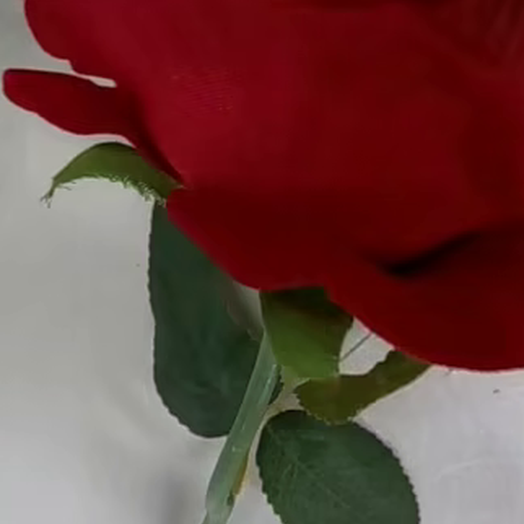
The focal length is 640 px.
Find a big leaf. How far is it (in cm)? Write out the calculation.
Location: (347, 487)
Edges: (262, 480), (409, 480)
Apparent size = 409 − 262 = 147 px
Real size ≈ 3.7 cm
Depth = focal length × real size ÷ apparent size = 640 × 3.7 ÷ 147 = 16.1 cm
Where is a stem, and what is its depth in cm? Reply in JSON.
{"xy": [222, 490], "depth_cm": 16.9}
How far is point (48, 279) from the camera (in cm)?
15.4
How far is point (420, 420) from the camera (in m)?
0.152
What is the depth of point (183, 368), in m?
0.156
